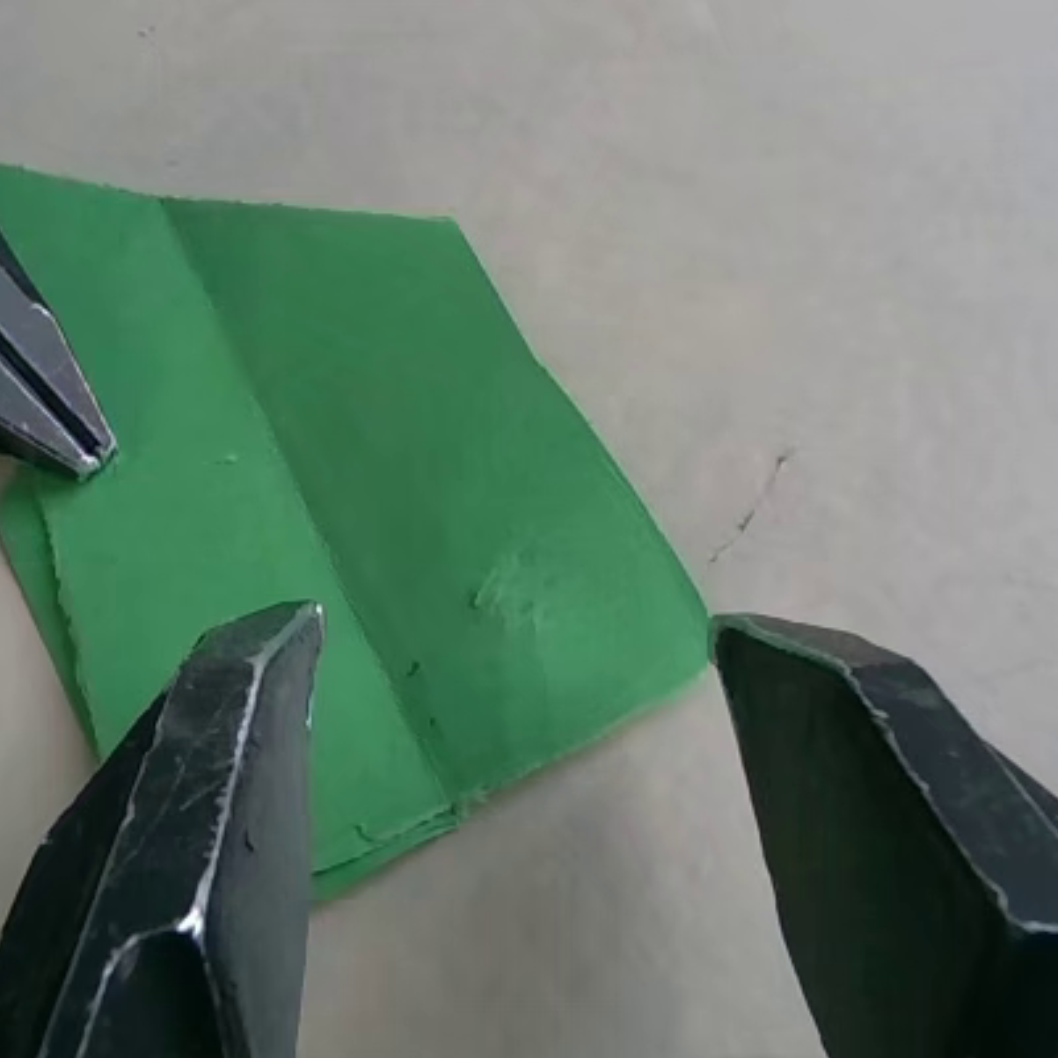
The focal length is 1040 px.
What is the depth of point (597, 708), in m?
0.122
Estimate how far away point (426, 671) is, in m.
0.127
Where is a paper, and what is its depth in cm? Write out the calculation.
Location: (344, 434)
Opposite edges: (32, 606), (507, 316)
Size in pixels = sqrt((507 - 32)^2 + (606 - 316)^2) = 557 px
Physical size: about 7.9 cm
Depth = focal length * physical size / size in pixels = 1040 * 7.9 / 557 = 14.8 cm
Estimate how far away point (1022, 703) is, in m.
0.116
